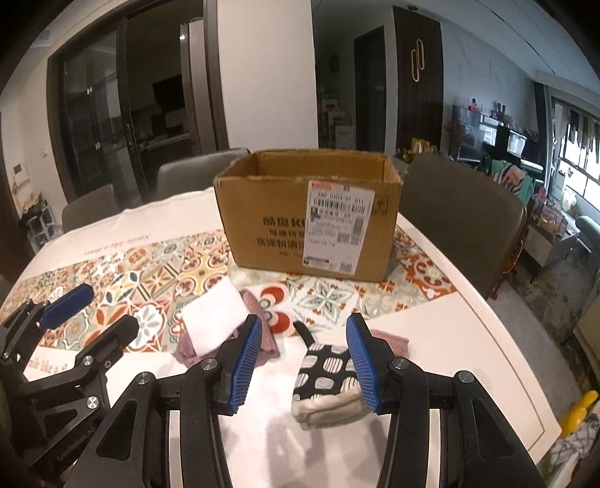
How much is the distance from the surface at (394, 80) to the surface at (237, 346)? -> about 2817 millimeters
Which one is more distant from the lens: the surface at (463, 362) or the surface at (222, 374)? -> the surface at (463, 362)
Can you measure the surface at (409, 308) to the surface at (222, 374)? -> about 269 millimeters
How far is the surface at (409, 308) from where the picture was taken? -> about 280 millimeters
